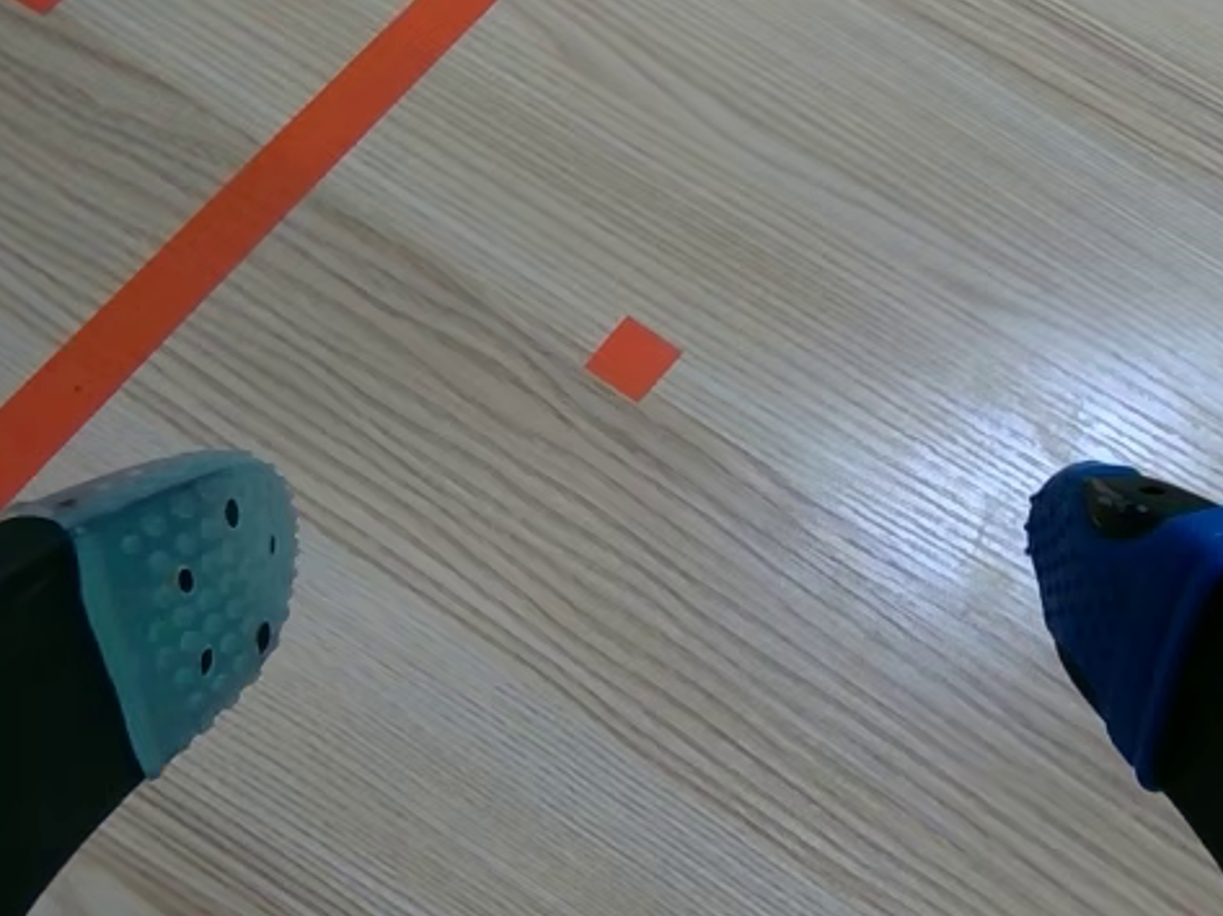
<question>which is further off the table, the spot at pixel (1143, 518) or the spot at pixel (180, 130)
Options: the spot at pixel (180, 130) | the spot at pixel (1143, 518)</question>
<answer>the spot at pixel (1143, 518)</answer>
